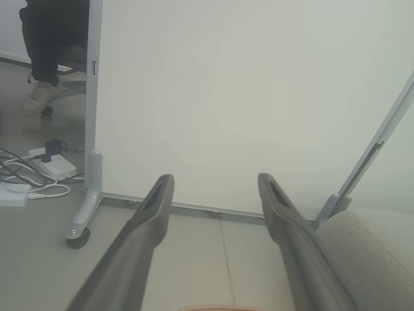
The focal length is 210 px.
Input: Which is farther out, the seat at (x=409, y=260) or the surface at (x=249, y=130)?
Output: The surface at (x=249, y=130).
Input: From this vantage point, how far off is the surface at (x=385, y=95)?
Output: 68.5 cm.
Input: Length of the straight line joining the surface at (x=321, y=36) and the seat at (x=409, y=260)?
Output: 60.6 cm.
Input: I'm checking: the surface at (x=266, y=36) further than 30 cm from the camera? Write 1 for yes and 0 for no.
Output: 1
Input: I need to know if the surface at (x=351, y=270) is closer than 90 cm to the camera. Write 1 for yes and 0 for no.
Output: 1
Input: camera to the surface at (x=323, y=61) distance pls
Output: 61.8 cm.
